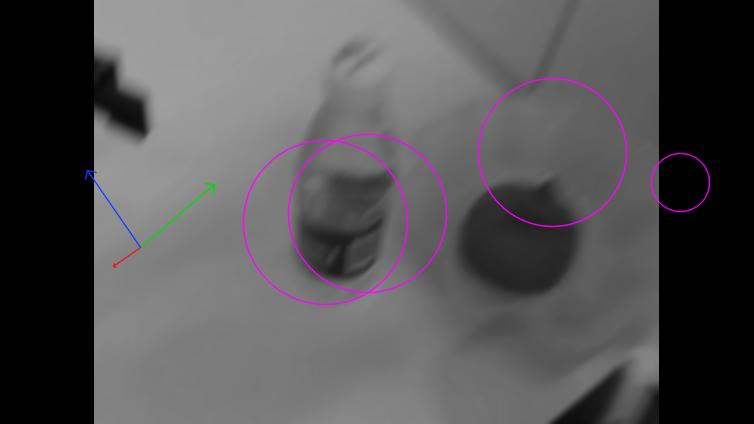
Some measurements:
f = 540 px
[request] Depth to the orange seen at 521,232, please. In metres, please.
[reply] 0.38 m
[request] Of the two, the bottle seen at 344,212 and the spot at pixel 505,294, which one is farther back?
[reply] the spot at pixel 505,294
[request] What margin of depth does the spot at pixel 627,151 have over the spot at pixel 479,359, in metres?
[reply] 0.07 m
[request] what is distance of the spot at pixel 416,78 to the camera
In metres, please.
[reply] 0.57 m
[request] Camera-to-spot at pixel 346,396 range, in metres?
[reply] 0.35 m
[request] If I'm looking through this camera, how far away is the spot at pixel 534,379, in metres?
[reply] 0.38 m
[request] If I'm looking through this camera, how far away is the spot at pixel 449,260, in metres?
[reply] 0.41 m
